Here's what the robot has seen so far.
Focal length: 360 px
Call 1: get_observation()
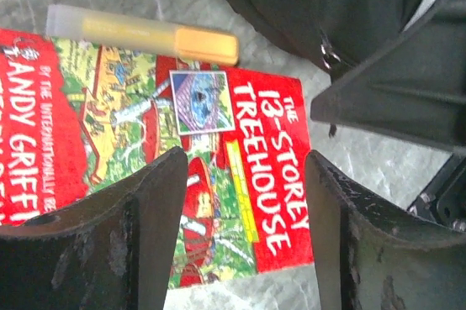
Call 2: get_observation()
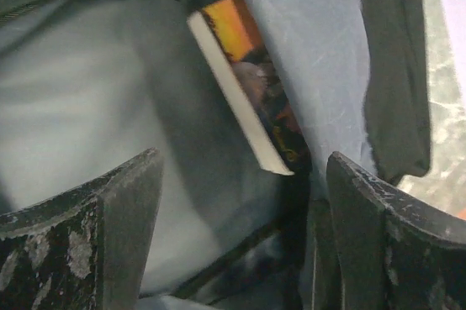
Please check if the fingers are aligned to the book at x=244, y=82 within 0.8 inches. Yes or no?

no

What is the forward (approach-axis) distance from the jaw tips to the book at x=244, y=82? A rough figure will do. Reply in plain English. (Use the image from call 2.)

Roughly 4 inches ahead of the tips.

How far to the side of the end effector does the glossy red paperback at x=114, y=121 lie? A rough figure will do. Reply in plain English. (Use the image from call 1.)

It's 3 inches to the left.

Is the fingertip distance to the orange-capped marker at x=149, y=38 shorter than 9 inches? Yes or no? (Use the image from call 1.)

yes

